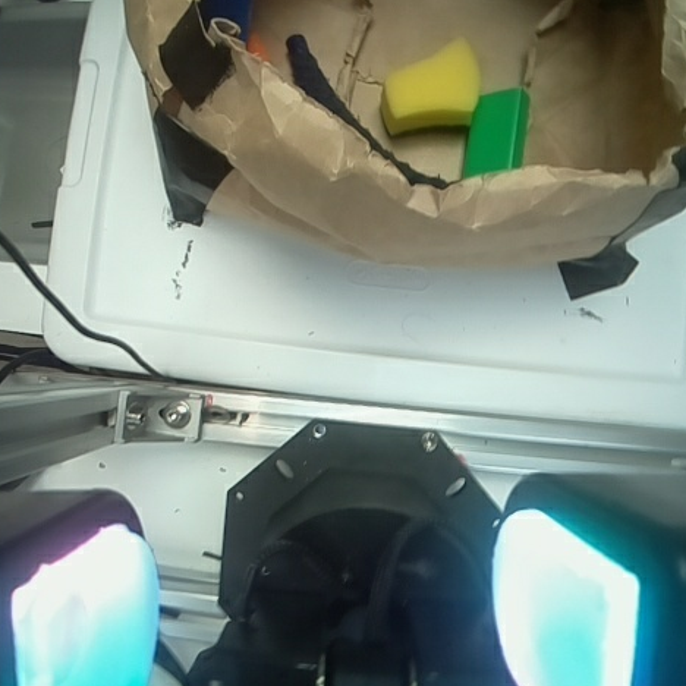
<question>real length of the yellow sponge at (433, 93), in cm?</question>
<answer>around 5.3 cm</answer>
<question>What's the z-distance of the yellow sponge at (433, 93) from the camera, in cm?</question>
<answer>around 25.5 cm</answer>
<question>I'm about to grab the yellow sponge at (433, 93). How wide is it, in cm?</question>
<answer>around 3.6 cm</answer>
